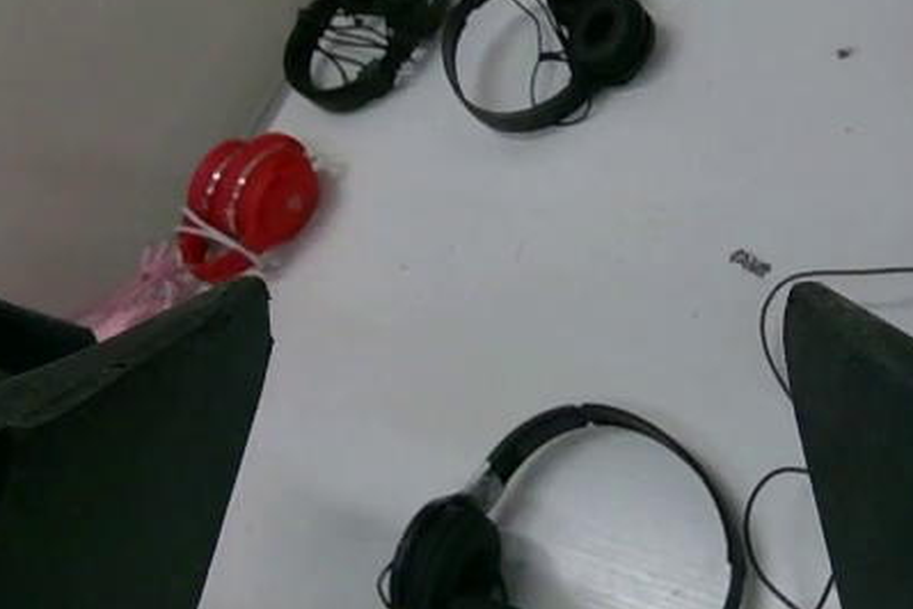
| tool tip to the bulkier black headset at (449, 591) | 0.38 m |
